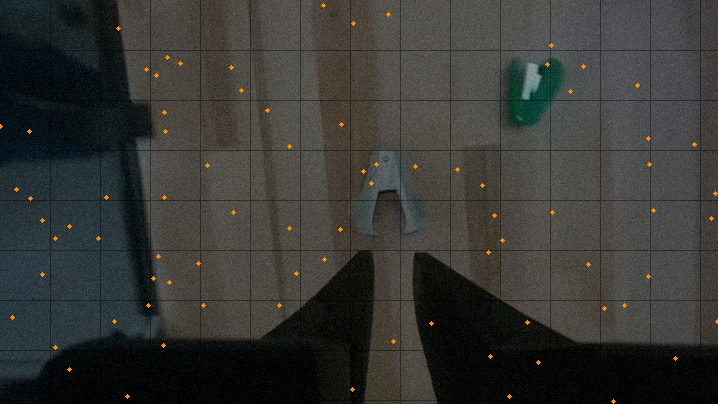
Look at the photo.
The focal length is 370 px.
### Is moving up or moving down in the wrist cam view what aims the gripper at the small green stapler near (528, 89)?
For the fingers to point right at the small green stapler near (528, 89), the wrist-cam view says move up.

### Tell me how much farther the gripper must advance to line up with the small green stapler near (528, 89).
Counting only the direction the gripper points, the small green stapler near (528, 89) is ahead of the jaw tips by 12.1cm.

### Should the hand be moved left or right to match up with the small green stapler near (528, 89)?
In the photo, the small green stapler near (528, 89) is found to the right of the gripper.

